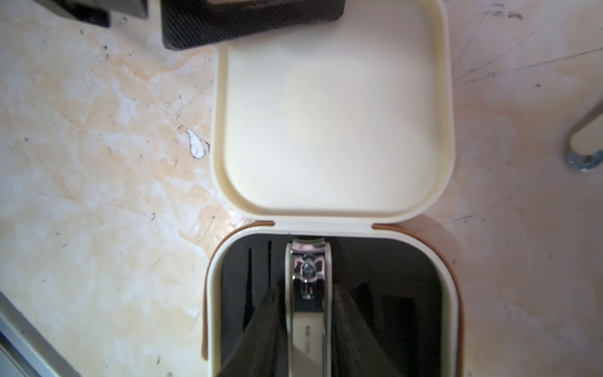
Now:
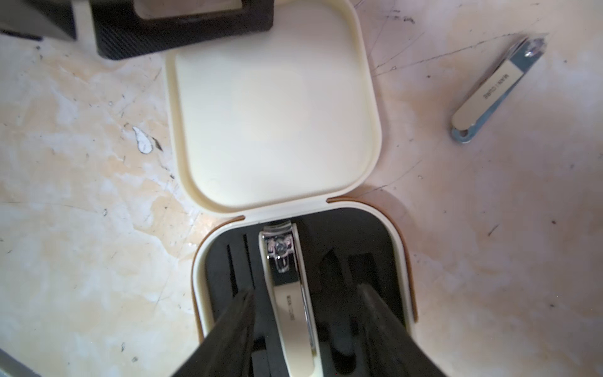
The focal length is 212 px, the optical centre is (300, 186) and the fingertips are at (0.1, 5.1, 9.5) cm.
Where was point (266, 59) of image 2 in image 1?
[331, 55]
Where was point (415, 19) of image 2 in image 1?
[524, 14]
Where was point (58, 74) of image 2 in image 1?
[121, 74]
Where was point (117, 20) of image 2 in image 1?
[185, 4]
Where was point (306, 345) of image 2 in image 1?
out of view
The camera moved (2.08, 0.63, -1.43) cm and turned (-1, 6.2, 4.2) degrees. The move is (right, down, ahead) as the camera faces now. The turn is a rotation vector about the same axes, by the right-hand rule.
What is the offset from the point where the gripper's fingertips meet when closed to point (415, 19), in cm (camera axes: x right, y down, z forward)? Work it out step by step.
Same point in image 1: (524, 14)
Lens distortion: small
Corrected for the turn = (524, 14) rotated by (1, -6.2, -4.2) degrees = (471, 11)
Parallax in x = 471 - 415 = 56 px
Pixels from centre = 471 - 300 = 171 px
Depth = (focal length * move right - pixels from centre * move ahead) / parallax = (212 * 2.08 - 171 * (-1.43)) / 56 = (440.96 - (-244.53)) / 56 = 685.49 / 56 = 12.2 cm
Right of the camera ≈ 6.6 cm
Down from the camera ≈ -9.0 cm
From the fingertips = (right, down, depth) - fingertips = (6.6, -9.0, 12.2) - (0.1, 5.1, 9.5) = (6.5, -14.1, 2.7) cm
Between the fingers? no
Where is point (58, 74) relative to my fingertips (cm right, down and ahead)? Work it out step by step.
Same point in image 1: (121, 74)
Lens distortion: small
Corrected for the turn = (121, 74) rotated by (1, -6.2, -4.2) degrees = (66, 72)
Parallax in x = 66 - 58 = 8 px, too small to triangulate
Estimated depth ≈ 12.8 cm
Right of the camera ≈ -14.7 cm
Down from the camera ≈ -6.3 cm
From the fingertips = (right, down, depth) - fingertips = (-14.7, -6.3, 12.8) - (0.1, 5.1, 9.5) = (-14.8, -11.4, 3.3) cm
Between the fingers? no
